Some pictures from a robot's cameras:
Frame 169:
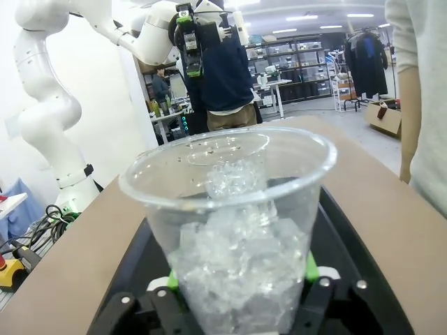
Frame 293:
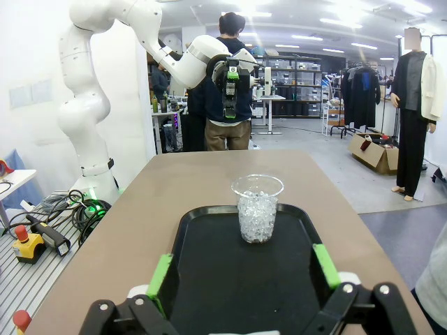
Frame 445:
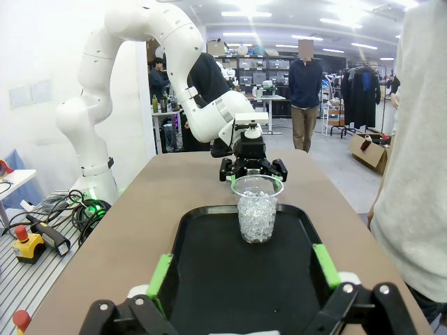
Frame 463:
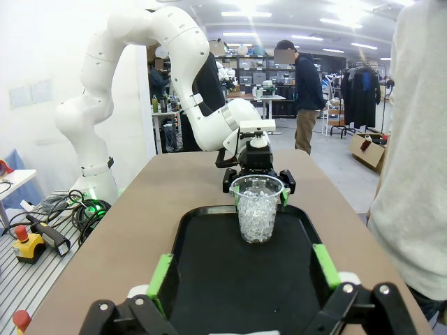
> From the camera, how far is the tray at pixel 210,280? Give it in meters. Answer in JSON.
{"value_m": 0.36}
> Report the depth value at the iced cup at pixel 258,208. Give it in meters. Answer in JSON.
{"value_m": 0.39}
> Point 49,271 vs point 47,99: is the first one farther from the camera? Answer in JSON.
{"value": false}
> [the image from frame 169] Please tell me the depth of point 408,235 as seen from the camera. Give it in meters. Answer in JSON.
{"value_m": 0.19}
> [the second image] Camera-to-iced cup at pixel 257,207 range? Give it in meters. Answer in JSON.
{"value_m": 0.39}
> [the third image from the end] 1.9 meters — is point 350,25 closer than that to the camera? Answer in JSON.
{"value": false}
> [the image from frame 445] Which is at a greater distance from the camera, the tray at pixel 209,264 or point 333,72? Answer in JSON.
{"value": "point 333,72"}
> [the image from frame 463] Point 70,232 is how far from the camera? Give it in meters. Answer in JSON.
{"value_m": 0.69}
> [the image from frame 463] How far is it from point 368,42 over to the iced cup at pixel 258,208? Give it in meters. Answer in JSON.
{"value_m": 6.76}
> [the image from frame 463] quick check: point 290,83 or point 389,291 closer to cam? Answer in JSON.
{"value": "point 389,291"}
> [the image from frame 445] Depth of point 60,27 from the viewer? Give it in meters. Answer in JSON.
{"value_m": 1.54}
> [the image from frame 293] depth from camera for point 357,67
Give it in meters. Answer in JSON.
{"value_m": 3.35}
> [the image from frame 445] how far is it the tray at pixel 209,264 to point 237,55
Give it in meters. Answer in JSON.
{"value_m": 5.58}
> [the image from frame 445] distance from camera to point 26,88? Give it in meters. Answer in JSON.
{"value_m": 1.70}
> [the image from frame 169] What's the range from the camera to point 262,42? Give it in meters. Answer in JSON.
{"value_m": 5.05}
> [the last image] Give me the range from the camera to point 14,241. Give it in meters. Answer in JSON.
{"value_m": 0.63}
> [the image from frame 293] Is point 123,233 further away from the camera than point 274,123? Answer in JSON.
{"value": false}
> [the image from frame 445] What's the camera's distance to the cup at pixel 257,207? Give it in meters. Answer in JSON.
{"value_m": 0.39}
